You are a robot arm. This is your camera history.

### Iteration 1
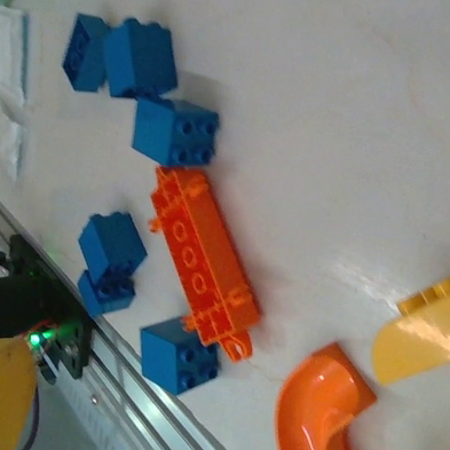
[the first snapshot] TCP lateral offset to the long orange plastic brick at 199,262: 3.1 cm left

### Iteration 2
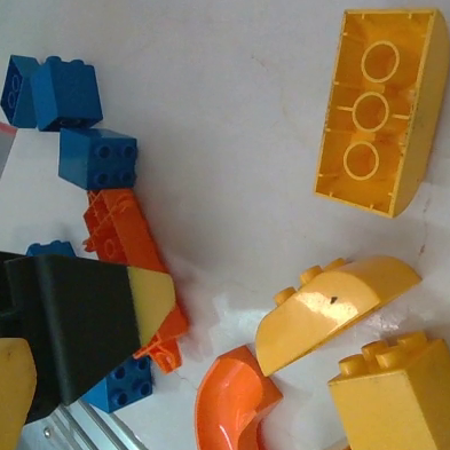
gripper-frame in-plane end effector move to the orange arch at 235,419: 0.9 cm left, 11.9 cm down
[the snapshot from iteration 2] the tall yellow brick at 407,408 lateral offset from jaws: 4.6 cm right
